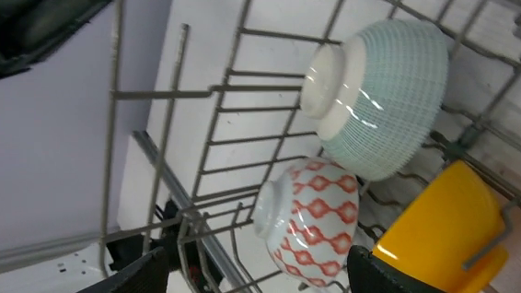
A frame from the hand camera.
- If this photo were cropped to just its right half, would most of the yellow bowl at (454, 218) survive the crop?
- yes
- Does the patterned bowl at (375, 87) come after or before the image centre in a right-to-left scan?
- before
- Where would you grab the patterned bowl at (375, 87), its left or right side, to pull it in toward the middle of the image?
- left
